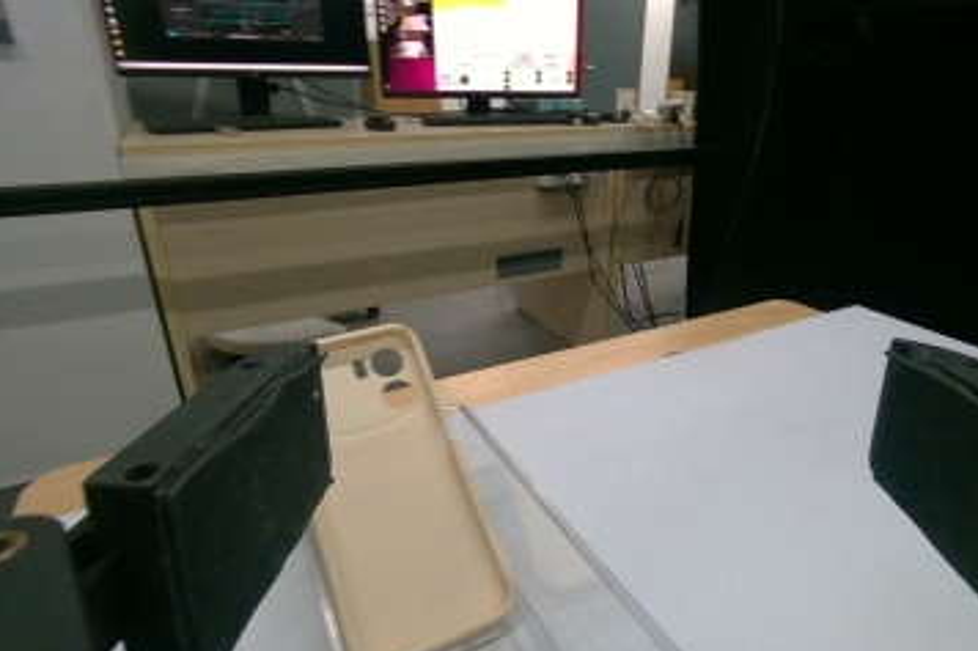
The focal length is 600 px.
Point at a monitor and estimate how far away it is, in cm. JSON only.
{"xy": [473, 50], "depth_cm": 174.4}
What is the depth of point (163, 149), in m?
1.178
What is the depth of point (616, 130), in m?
1.664
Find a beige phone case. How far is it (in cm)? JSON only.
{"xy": [410, 553], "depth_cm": 29.0}
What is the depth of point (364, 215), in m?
1.426
